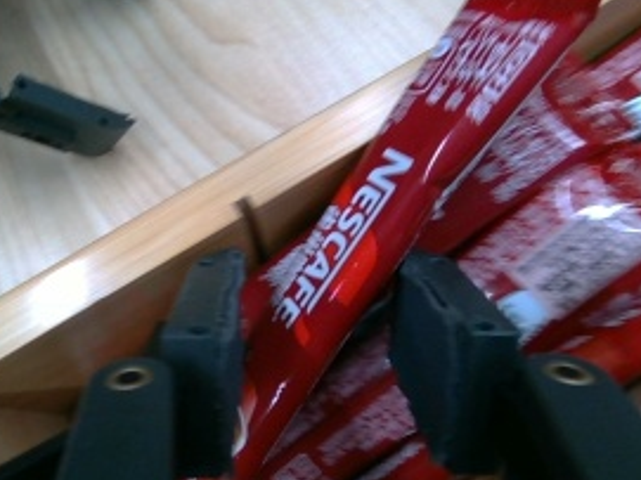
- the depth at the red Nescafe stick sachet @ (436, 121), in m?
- approx. 0.08 meters
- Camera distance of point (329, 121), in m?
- approx. 0.11 meters
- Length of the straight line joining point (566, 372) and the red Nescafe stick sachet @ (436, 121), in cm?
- approx. 4 centimeters
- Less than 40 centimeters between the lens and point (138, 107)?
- yes
